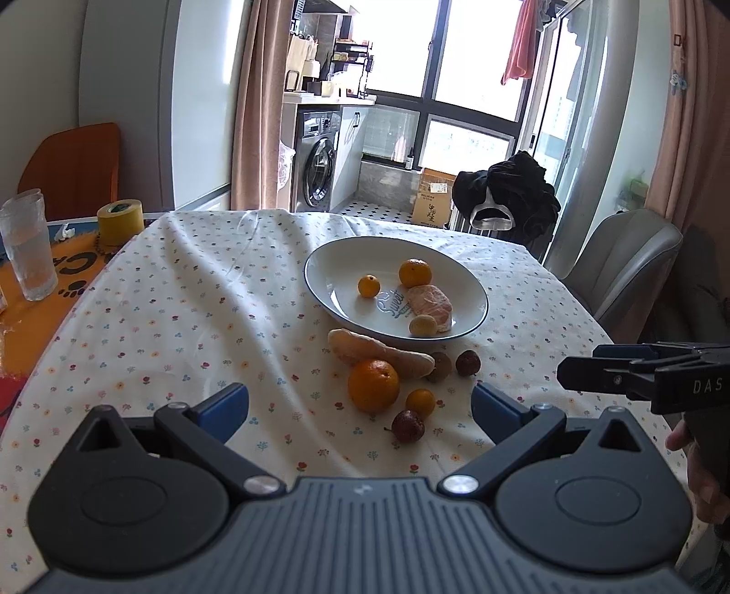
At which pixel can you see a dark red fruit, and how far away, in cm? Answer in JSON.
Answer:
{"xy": [407, 426], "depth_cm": 23.9}

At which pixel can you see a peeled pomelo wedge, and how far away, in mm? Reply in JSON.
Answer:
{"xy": [430, 302], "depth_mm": 370}

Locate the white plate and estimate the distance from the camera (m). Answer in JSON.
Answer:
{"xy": [338, 261], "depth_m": 0.413}

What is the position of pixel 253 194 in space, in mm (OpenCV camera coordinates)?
(-424, -435, 1251)

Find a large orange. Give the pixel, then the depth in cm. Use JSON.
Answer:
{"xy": [373, 385], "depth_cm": 25.1}

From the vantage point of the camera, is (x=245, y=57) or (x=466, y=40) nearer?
(x=245, y=57)

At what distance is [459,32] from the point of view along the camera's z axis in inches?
78.05

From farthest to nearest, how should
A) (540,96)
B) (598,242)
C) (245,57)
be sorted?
1. (540,96)
2. (598,242)
3. (245,57)

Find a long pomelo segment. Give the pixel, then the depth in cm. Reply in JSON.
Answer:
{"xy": [381, 352], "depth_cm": 27.6}

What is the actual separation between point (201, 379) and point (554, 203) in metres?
1.348

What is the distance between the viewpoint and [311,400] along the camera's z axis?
268 mm

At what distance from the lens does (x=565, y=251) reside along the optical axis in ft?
4.091

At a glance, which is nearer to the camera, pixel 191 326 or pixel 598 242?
pixel 191 326

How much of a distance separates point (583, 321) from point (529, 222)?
2.816 ft

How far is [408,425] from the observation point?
9.41 inches

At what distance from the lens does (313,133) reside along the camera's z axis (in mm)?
1662

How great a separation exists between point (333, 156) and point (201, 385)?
2.059m

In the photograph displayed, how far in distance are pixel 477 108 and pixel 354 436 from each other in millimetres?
2868

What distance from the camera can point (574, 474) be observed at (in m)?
0.054

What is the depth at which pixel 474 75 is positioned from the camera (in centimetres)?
217.1

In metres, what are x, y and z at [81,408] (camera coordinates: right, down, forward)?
(-0.235, 0.087, 0.203)

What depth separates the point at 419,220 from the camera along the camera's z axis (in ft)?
8.520
